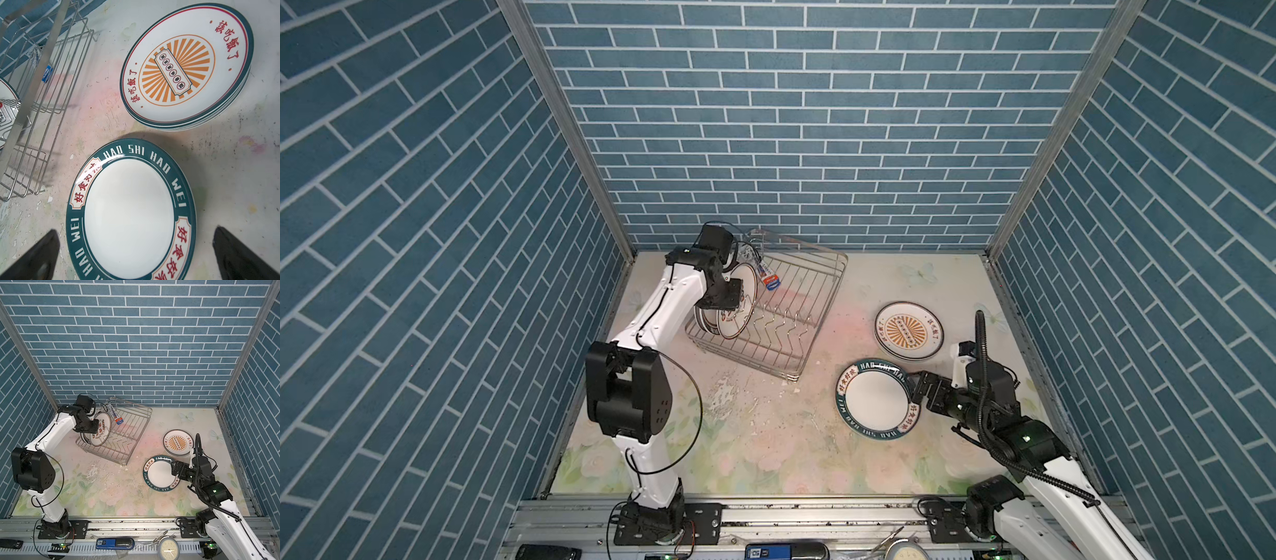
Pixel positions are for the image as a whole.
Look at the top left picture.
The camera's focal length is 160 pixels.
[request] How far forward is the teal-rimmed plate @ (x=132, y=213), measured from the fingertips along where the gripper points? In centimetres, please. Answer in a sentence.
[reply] Counting only the direction the gripper points, the teal-rimmed plate @ (x=132, y=213) is ahead of the jaw tips by 10.8 cm.
